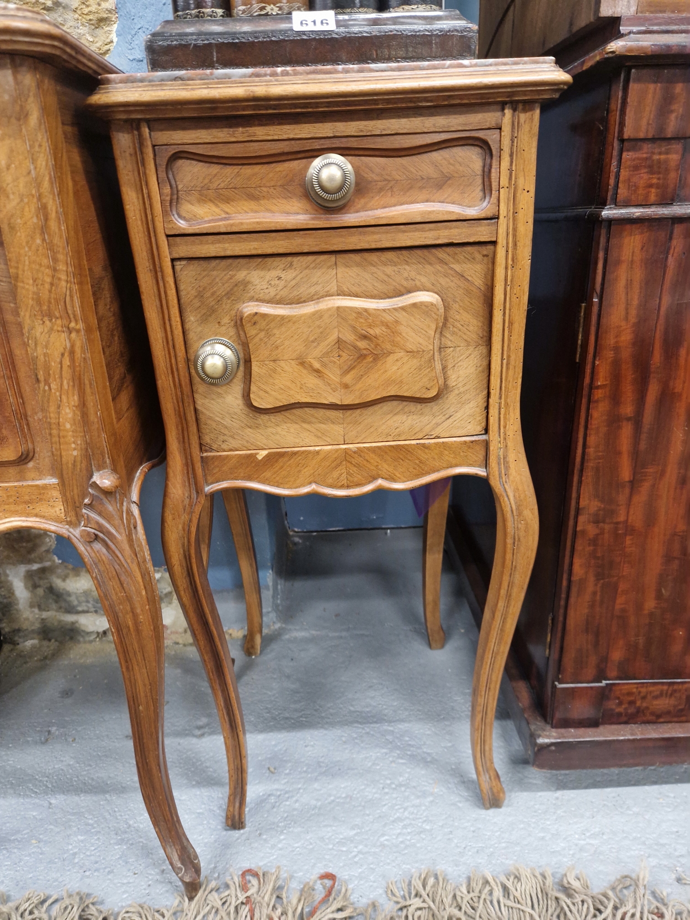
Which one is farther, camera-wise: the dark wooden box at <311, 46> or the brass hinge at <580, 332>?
the brass hinge

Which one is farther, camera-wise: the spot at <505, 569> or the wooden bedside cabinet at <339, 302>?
the spot at <505, 569>

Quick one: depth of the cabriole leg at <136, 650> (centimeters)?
about 77.6 centimeters

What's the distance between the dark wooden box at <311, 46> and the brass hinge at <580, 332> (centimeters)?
about 40.3 centimeters

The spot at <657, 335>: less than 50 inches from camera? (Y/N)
Y

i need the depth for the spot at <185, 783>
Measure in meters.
about 1.029 meters

